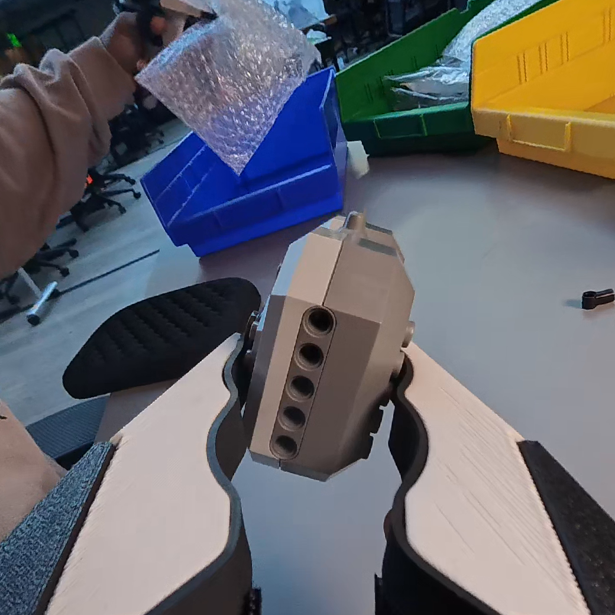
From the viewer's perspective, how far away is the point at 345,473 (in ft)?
0.76

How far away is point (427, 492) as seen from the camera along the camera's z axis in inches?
3.02

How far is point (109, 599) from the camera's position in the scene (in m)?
0.06

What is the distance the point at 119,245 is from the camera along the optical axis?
378.2 cm

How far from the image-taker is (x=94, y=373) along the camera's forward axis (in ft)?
1.31

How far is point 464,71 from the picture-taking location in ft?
1.97

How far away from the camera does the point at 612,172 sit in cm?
37.4

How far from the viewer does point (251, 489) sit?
0.806ft

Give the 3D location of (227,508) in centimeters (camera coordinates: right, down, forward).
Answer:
(-1.3, 3.4, 7.4)

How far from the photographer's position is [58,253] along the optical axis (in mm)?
4017
